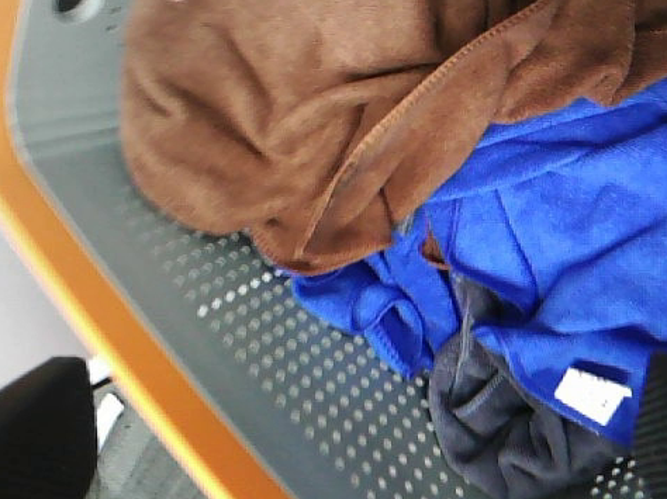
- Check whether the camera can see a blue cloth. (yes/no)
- Yes
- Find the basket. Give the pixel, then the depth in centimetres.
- (x=131, y=281), 35.6 centimetres
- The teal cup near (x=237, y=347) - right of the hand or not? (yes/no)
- I can't answer that: there isn't a teal cup in the photo.
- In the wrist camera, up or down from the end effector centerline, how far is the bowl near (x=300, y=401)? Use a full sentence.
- I can't answer that: there isn't a bowl in the photo.
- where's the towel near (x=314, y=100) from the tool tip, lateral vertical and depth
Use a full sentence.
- To bring the fingertips to the towel near (x=314, y=100), the gripper must move 2.2 centimetres left, 0.7 centimetres up and 24.2 centimetres forward.
